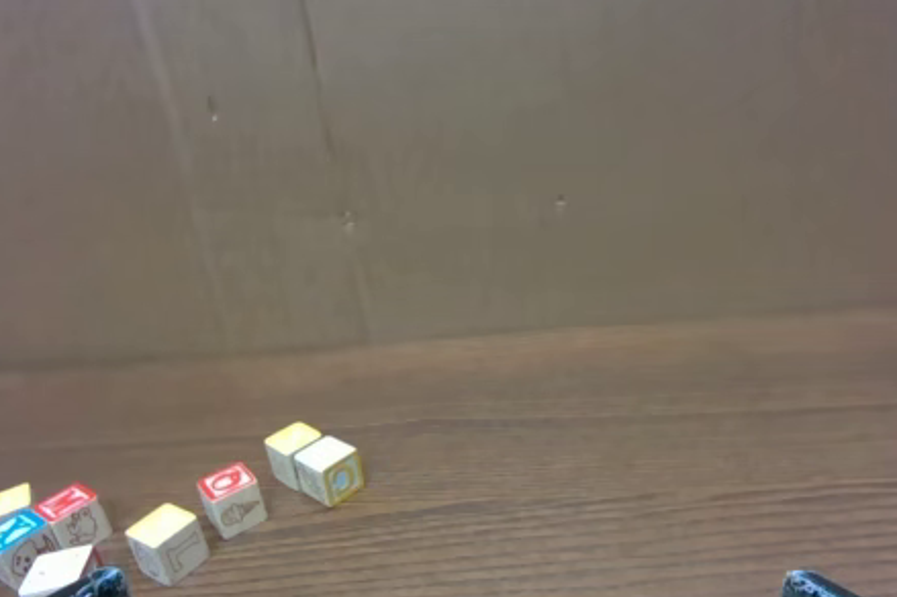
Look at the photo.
The width across the wooden block located at x=166, y=540 works out to 3.9 cm.
Relative to the camera, the wooden block located at x=166, y=540 sits at a depth of 36.7 cm.
